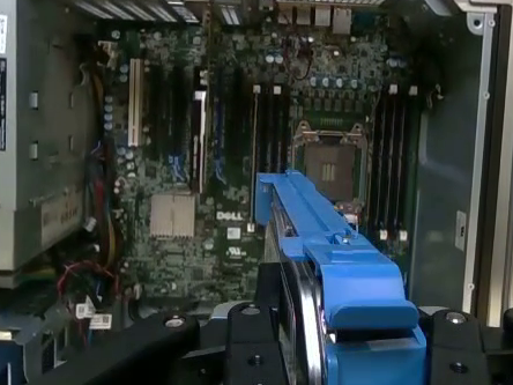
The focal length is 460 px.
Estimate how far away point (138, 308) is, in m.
0.49
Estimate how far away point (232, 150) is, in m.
0.47
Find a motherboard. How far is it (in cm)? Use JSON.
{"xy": [181, 160], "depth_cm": 47.3}
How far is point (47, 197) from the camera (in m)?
0.37
